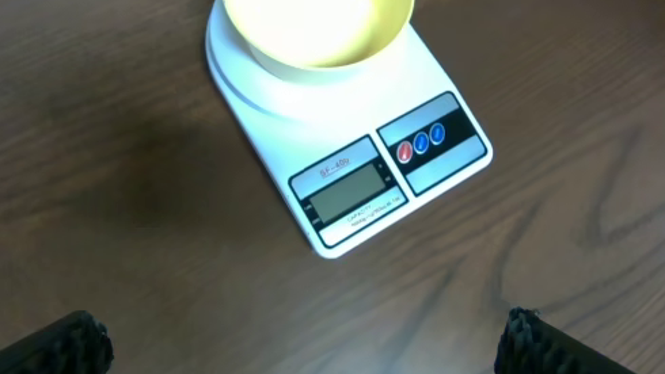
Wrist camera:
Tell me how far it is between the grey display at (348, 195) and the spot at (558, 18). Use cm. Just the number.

25.5

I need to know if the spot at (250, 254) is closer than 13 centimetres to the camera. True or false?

False

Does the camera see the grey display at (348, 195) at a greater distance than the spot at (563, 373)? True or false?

True

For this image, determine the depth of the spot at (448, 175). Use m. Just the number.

0.319

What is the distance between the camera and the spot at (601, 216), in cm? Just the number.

34.2

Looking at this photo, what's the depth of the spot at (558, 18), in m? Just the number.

0.389

